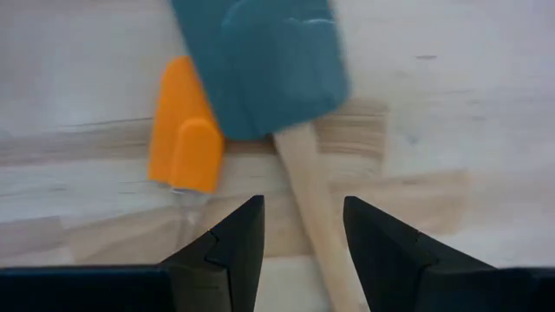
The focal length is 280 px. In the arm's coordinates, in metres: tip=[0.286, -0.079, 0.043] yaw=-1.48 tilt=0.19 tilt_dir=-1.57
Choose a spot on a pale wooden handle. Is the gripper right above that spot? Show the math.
Pale wooden handle: at (314, 208)
Spot straight below the gripper: (288, 174)
Gap right in the image: about 0.014 m
Gap up in the image: about -0.021 m
Image right, in the arm's axes = (cos(yaw), sin(yaw)) = (cos(-1.48), sin(-1.48)) = (0.091, -0.996)
Image up, in the arm's axes = (-sin(yaw), cos(yaw)) = (0.996, 0.091)
Move = gap right * image right + gap up * image up = 0.014 * (0.091, -0.996) + (-0.021) * (0.996, 0.091) = (-0.020, -0.016) m
Goal = tip + move = (0.286, -0.079) + (-0.020, -0.016) = (0.266, -0.095) m
Length of the move = sqrt((-0.020)^2 + (-0.016)^2) = 0.026 m
Lined up (within 0.02 m)? 0.026 >= 0.02, so no
